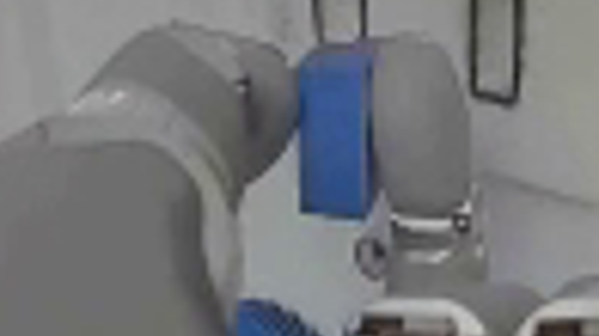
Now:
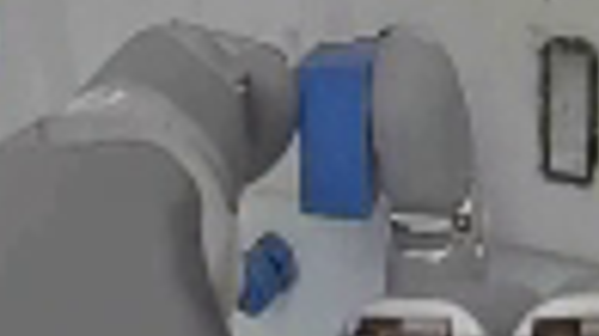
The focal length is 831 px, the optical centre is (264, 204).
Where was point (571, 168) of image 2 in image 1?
[496, 88]
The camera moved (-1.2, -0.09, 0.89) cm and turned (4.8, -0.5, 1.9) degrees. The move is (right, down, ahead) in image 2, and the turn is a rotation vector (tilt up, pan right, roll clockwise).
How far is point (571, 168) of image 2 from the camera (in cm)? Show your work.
Match in image 1: (496, 88)
Lens distortion: too large to triangulate
Depth ≈ 15.9 cm
